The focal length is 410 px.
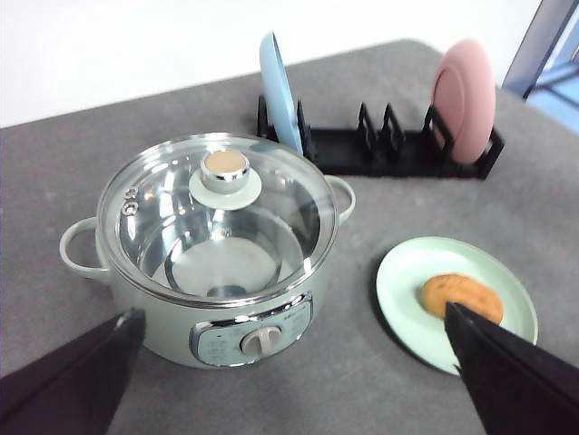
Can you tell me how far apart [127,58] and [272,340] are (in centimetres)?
61.9

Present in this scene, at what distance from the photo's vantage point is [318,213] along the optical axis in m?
0.456

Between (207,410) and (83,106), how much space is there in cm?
60.5

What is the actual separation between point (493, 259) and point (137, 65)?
0.697 metres

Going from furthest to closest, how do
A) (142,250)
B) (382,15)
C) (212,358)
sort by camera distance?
(382,15) > (142,250) > (212,358)

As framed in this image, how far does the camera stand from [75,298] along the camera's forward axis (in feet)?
1.639

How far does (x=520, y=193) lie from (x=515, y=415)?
0.735m

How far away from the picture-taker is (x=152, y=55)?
0.787 m

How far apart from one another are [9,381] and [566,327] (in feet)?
2.043

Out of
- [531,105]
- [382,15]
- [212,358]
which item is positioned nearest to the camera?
[212,358]

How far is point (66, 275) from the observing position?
521mm

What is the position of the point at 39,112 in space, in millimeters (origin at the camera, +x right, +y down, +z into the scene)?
(-434, -183, 732)

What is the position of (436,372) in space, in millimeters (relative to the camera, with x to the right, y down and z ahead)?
(168, 178, 469)

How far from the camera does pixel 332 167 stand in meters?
0.692

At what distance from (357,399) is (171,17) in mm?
706

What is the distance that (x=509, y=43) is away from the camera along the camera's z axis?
155.7 centimetres

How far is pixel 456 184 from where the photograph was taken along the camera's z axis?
0.718 metres

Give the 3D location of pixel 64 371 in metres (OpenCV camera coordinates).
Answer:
(-0.044, 0.030, 0.083)

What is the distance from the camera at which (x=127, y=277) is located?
36.5 cm

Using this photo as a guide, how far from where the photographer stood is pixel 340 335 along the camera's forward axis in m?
0.491

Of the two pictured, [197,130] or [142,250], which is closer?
[142,250]

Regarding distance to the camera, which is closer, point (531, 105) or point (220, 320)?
point (220, 320)

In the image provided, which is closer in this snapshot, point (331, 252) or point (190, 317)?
point (190, 317)
